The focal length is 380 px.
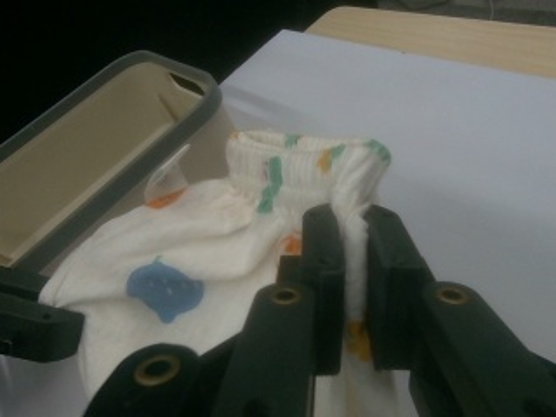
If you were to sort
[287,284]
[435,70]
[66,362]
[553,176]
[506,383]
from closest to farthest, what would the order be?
[506,383]
[287,284]
[553,176]
[66,362]
[435,70]

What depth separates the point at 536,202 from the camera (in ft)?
0.764

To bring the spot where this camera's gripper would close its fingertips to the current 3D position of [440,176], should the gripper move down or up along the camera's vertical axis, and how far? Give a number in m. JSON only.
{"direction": "up", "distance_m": 0.031}

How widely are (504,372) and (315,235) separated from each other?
0.049 m

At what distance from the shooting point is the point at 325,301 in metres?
0.077

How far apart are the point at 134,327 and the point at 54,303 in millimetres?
32

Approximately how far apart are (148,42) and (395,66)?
96.4 cm

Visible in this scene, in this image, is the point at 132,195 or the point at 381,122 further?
the point at 381,122

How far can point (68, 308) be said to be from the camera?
0.149m

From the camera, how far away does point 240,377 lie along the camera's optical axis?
52 mm

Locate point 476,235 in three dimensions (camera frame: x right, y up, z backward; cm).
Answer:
(13.1, -1.8, -23.7)

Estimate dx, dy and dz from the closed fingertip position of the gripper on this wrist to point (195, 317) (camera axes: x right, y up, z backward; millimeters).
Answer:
(-48, -31, -23)

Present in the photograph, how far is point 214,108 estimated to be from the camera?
0.304m

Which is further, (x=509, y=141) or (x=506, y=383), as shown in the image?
(x=509, y=141)

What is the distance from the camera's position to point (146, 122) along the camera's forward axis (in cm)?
46.6

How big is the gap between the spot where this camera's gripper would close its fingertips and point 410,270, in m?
0.038

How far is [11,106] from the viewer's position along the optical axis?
3.245 feet

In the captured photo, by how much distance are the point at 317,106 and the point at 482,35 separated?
195 mm

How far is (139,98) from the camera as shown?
44.8 cm

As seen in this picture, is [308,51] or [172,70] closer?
[172,70]

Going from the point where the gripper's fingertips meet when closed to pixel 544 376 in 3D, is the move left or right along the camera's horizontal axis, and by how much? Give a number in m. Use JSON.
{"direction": "right", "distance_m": 0.017}

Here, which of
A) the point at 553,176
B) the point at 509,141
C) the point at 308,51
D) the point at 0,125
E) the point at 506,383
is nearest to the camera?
the point at 506,383

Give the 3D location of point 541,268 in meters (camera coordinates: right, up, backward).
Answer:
(0.156, -0.036, -0.209)

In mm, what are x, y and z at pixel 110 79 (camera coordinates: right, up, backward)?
(-180, 140, -425)

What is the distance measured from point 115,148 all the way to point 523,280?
0.429 meters

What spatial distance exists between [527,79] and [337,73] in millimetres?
184

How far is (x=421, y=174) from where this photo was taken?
0.929ft
